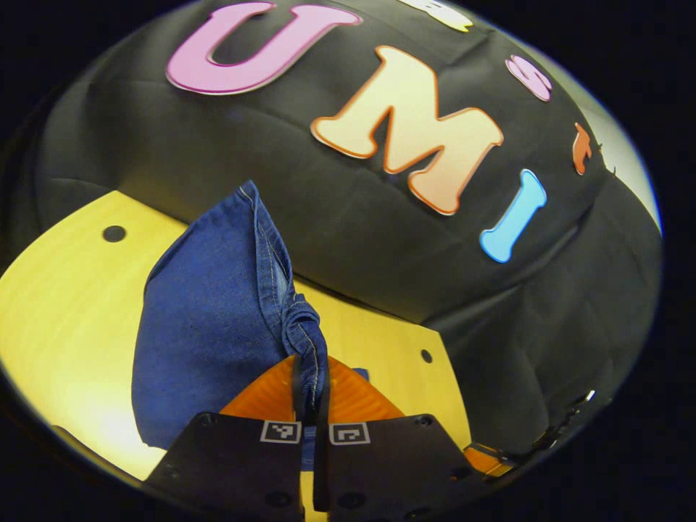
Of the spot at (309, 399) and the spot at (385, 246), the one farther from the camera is the spot at (385, 246).
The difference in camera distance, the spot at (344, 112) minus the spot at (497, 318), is -0.343 metres.
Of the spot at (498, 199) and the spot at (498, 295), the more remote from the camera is the spot at (498, 295).
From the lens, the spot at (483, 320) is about 0.667 metres away.
